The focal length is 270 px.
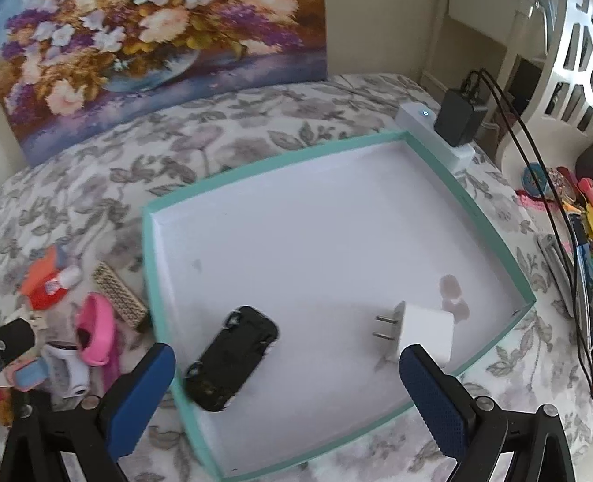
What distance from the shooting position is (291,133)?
31.7 cm

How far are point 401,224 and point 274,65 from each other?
0.321 metres

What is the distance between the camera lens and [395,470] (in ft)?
0.434

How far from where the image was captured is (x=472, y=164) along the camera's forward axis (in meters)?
0.308

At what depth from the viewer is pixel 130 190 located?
0.886ft

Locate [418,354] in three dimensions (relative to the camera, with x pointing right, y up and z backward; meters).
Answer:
(0.046, -0.041, -0.087)

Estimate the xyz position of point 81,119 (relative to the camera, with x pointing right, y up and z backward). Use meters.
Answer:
(-0.363, 0.222, -0.322)

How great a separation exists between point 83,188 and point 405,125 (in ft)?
1.454

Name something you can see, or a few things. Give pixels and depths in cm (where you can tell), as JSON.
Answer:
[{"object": "teal-rimmed tray", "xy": [262, 171], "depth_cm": 25.0}, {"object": "black toy car", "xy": [234, 359], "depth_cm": 15.4}, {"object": "flower painting", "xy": [148, 35]}, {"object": "white charger", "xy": [423, 334], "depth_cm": 16.1}]

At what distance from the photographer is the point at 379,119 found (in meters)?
0.342

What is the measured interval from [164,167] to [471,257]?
1.142 ft

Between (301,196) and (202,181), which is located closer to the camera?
(202,181)

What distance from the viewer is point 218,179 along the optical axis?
23.5 cm

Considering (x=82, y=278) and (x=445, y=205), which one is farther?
(x=445, y=205)

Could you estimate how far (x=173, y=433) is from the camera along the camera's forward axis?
0.146 meters

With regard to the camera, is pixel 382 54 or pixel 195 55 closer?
pixel 195 55

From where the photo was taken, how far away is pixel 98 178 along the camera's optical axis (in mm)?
287

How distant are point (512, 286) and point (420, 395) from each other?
202mm
